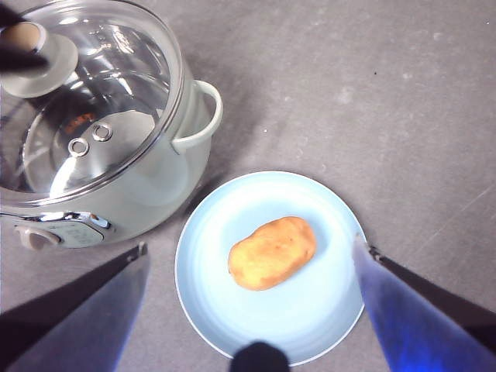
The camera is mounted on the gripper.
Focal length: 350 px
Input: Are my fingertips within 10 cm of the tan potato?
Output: no
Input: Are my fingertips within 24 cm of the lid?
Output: no
